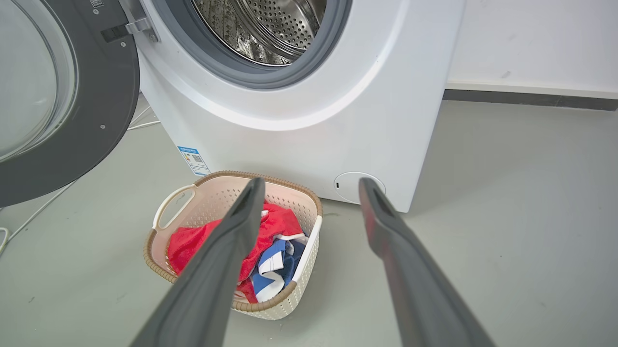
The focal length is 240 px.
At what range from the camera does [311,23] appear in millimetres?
682

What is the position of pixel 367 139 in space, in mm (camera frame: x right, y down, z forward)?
(109, -58, 430)

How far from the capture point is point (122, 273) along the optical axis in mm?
555

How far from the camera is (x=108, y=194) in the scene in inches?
30.46

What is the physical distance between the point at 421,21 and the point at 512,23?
27.15 inches

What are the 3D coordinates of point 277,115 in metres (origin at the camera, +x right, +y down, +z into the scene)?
(-0.059, -0.111, 0.477)

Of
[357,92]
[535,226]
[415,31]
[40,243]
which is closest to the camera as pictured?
[415,31]

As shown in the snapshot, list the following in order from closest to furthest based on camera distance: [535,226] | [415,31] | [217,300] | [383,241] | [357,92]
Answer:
1. [217,300]
2. [383,241]
3. [415,31]
4. [357,92]
5. [535,226]

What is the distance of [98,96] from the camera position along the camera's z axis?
409 millimetres

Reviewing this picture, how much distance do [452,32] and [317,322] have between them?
19.72 inches

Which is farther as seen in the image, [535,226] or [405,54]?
[535,226]

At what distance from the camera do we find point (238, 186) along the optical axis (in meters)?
0.55

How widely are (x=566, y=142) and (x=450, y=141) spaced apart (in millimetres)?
329

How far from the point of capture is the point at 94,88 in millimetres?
400

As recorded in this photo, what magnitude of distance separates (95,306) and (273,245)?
17.74 inches

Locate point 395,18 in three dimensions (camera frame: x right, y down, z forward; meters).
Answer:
(0.112, -0.195, 0.298)

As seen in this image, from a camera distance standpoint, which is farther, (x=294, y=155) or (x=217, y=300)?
(x=294, y=155)

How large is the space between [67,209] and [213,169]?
540 mm

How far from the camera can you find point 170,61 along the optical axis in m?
0.47

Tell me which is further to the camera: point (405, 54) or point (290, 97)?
point (290, 97)

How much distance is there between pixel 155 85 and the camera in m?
0.51

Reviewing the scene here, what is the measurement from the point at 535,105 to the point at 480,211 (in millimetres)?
579

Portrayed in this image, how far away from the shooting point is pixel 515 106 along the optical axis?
2.714 feet
